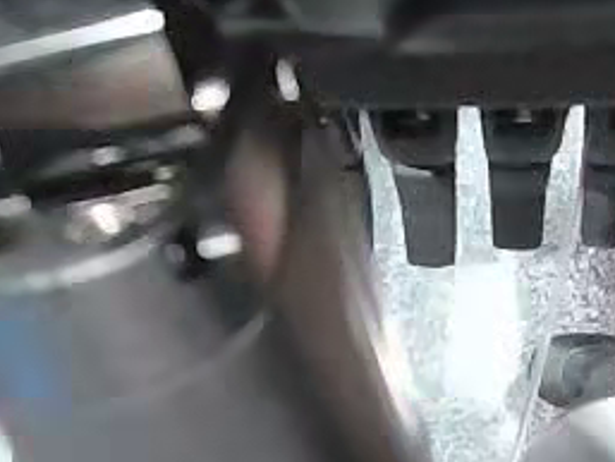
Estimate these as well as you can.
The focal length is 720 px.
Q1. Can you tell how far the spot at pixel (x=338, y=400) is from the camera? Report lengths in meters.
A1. It's roughly 0.062 m from the lens.

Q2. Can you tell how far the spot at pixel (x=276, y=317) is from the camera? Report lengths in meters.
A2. It's roughly 0.056 m from the lens.

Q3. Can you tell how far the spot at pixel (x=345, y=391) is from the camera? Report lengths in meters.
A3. It's roughly 0.063 m from the lens.

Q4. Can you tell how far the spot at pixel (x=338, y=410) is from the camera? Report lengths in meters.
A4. It's roughly 0.063 m from the lens.

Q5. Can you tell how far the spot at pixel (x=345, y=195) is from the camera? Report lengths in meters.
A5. It's roughly 0.068 m from the lens.

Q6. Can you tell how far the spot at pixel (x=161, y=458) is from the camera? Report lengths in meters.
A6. It's roughly 0.058 m from the lens.

